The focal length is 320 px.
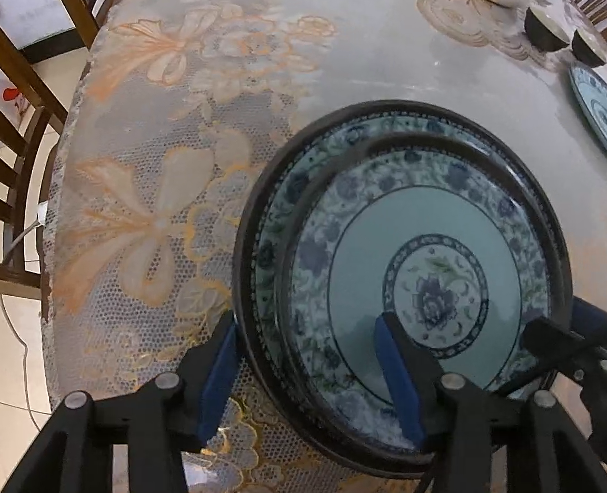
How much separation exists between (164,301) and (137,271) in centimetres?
1.9

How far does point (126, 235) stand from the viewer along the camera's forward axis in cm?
13.3

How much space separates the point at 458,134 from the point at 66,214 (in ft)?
0.675

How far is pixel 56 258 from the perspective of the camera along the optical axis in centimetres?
12.5

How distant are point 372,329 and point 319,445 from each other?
0.050 meters

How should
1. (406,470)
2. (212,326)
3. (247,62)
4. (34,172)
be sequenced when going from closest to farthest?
(406,470) → (212,326) → (247,62) → (34,172)

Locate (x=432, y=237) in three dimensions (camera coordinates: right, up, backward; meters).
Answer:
(0.059, 0.004, -0.138)

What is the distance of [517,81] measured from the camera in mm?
199

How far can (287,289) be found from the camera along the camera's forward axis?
0.119 meters

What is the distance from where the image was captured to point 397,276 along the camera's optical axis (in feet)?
0.434

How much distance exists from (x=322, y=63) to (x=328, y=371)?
0.545 ft

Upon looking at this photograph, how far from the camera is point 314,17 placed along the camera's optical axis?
18.3cm

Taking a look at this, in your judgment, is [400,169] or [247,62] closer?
[400,169]

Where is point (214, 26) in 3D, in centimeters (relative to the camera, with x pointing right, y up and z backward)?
(-6.0, 14.6, -17.1)

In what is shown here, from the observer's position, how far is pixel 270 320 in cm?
11.4

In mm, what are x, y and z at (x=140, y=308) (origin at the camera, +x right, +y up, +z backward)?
(-71, -27, -126)

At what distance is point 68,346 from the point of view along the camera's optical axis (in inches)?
4.56

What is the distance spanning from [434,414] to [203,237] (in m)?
0.113

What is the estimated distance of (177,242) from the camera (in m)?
0.135

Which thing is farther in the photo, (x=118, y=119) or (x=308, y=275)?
(x=118, y=119)

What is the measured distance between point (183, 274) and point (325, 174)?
0.074 meters

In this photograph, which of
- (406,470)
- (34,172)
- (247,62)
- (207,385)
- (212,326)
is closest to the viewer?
(207,385)

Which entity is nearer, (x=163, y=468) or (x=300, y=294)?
(x=163, y=468)
